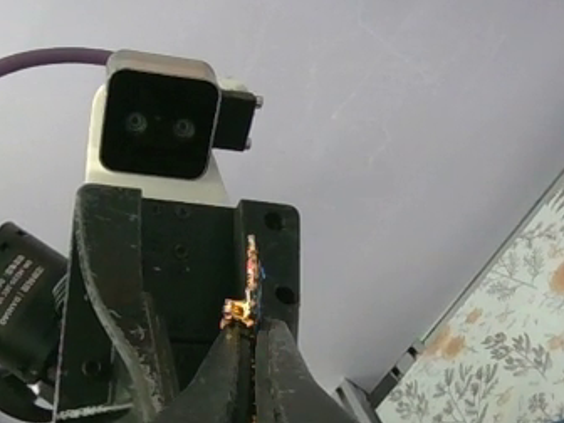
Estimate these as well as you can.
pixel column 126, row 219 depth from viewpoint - 0.236 m.
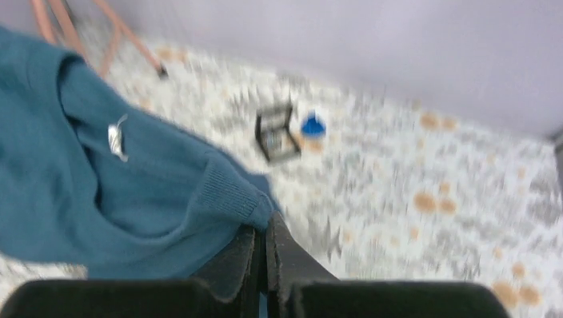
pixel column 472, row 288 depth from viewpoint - 0.034 m.
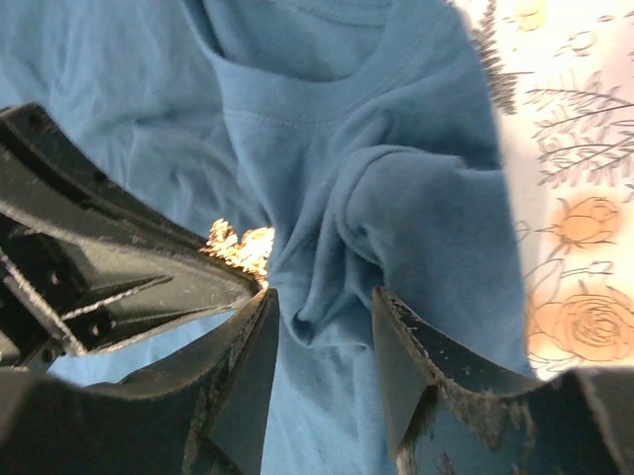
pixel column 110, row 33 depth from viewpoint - 0.310 m.
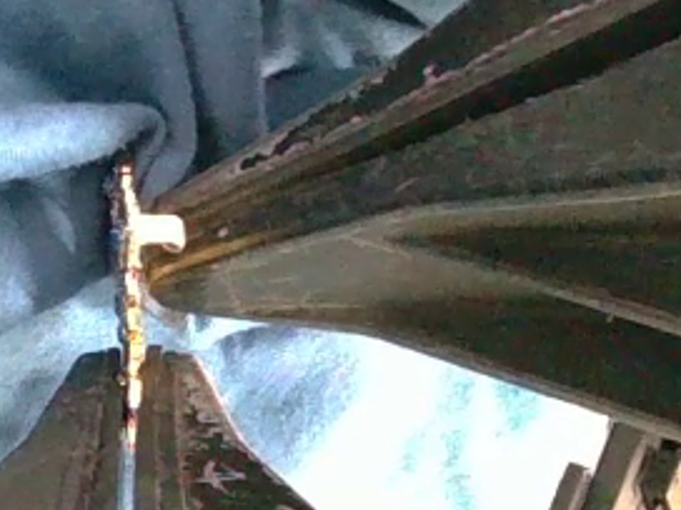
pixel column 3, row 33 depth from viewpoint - 0.125 m.
